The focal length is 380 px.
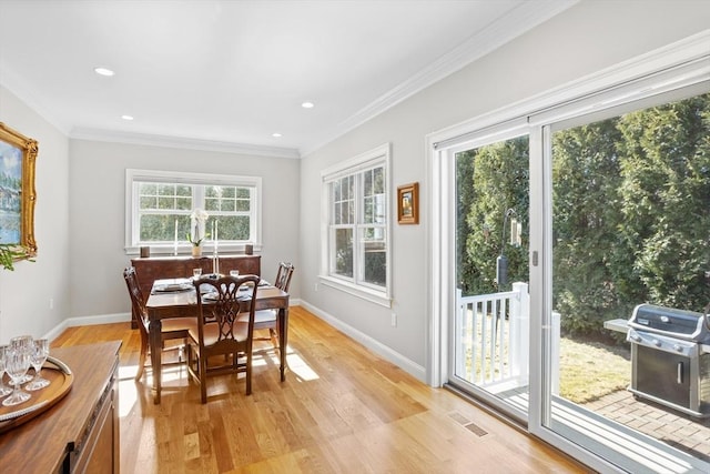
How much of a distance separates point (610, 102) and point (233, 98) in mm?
3172

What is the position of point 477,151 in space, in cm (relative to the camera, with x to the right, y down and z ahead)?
(95, -66, 291)

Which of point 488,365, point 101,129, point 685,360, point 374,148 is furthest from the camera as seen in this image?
point 101,129

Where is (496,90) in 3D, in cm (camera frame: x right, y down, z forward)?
(92, -95, 244)

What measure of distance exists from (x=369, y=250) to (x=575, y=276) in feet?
7.78

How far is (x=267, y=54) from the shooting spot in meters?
2.79

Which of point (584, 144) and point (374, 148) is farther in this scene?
point (374, 148)

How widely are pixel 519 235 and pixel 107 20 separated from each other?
2985 millimetres

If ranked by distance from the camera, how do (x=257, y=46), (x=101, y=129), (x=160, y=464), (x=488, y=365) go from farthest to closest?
1. (x=101, y=129)
2. (x=488, y=365)
3. (x=257, y=46)
4. (x=160, y=464)

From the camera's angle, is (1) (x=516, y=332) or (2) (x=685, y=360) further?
(1) (x=516, y=332)

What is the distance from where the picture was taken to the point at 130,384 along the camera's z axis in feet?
9.99

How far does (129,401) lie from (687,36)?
151 inches

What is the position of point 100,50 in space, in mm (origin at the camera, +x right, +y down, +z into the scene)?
(-1841, -1347, 2715)

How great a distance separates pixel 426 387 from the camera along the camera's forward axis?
302 cm

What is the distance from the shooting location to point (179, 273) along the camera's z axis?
4941 millimetres

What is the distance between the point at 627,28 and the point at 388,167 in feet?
6.89

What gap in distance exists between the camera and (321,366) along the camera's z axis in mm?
3492

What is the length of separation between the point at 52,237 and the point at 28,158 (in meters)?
1.12

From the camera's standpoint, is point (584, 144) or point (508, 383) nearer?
point (584, 144)

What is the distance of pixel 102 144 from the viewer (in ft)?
16.4

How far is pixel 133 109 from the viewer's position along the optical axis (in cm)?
405

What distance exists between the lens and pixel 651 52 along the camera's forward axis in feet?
5.42

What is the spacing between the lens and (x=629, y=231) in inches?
73.8
